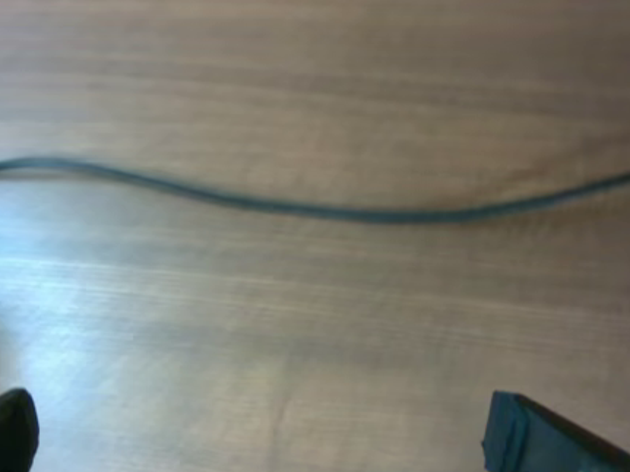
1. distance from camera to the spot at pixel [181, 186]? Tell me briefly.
From the lens, the spot at pixel [181, 186] is about 0.281 metres away.
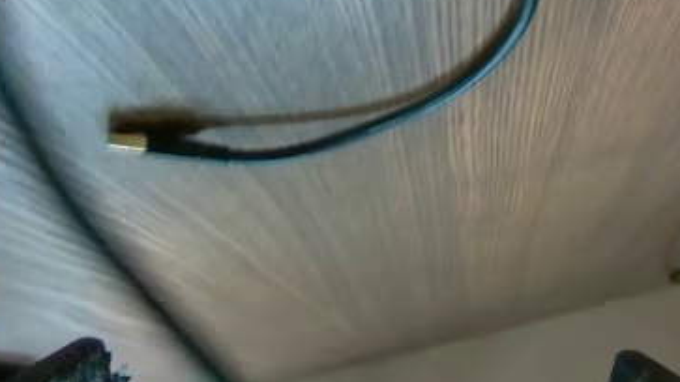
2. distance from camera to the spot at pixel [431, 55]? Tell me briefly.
From the lens, the spot at pixel [431, 55] is about 0.196 metres away.
